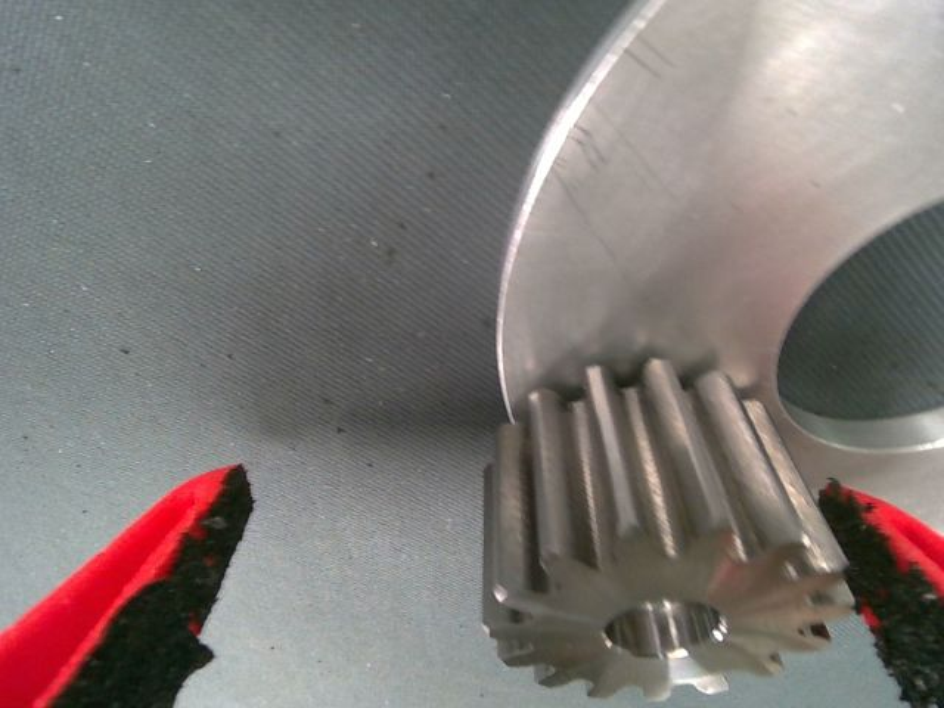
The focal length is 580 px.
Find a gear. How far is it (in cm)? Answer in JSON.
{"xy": [664, 553], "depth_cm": 6.8}
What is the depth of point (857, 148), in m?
0.068
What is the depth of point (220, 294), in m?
0.092
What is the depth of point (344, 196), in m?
0.082
